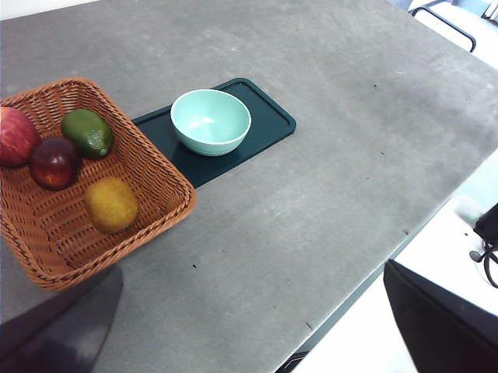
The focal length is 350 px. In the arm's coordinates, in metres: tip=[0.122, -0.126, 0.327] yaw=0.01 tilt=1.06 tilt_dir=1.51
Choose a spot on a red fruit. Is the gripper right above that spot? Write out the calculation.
Red fruit: pixel (19, 137)
Going straight down, the gripper lands: below the image
Error right in the image ≈ -0.268 m
Error up in the image ≈ 0.274 m
Image right, in the arm's axes = (cos(yaw), sin(yaw)) = (cos(0.01), sin(0.01)) = (1.000, 0.010)
Image up, in the arm's axes = (-sin(yaw), cos(yaw)) = (-0.010, 1.000)
Move = error right · image right + error up · image up = -0.268 · (1.000, 0.010) + 0.274 · (-0.010, 1.000) = (-0.271, 0.271) m
Goal = tip + move = (0.122, -0.126) + (-0.271, 0.271) = (-0.149, 0.145) m
Length of the move = √((-0.271)² + 0.271²) = 0.383 m
Lined up (within 0.02 m)? 0.383 ≥ 0.02, so no
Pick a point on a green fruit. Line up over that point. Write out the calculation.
Green fruit: pixel (83, 126)
Going straight down, the gripper lands: below the image
Error right in the image ≈ -0.202 m
Error up in the image ≈ 0.308 m
Image right, in the arm's axes = (cos(yaw), sin(yaw)) = (cos(0.01), sin(0.01)) = (1.000, 0.010)
Image up, in the arm's axes = (-sin(yaw), cos(yaw)) = (-0.010, 1.000)
Move = error right · image right + error up · image up = -0.202 · (1.000, 0.010) + 0.308 · (-0.010, 1.000) = (-0.205, 0.306) m
Goal = tip + move = (0.122, -0.126) + (-0.205, 0.306) = (-0.083, 0.180) m
Length of the move = √((-0.205)² + 0.306²) = 0.368 m
Lined up before the move (within 0.02 m)? 0.368 ≥ 0.02, so no
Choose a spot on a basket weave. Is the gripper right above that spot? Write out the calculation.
Basket weave: pixel (49, 232)
Going straight down, the gripper lands: below the image
Error right in the image ≈ -0.217 m
Error up in the image ≈ 0.178 m
Image right, in the arm's axes = (cos(yaw), sin(yaw)) = (cos(0.01), sin(0.01)) = (1.000, 0.010)
Image up, in the arm's axes = (-sin(yaw), cos(yaw)) = (-0.010, 1.000)
Move = error right · image right + error up · image up = -0.217 · (1.000, 0.010) + 0.178 · (-0.010, 1.000) = (-0.219, 0.176) m
Goal = tip + move = (0.122, -0.126) + (-0.219, 0.176) = (-0.097, 0.050) m
Length of the move = √((-0.219)² + 0.176²) = 0.281 m
Lined up (within 0.02 m)? 0.281 ≥ 0.02, so no
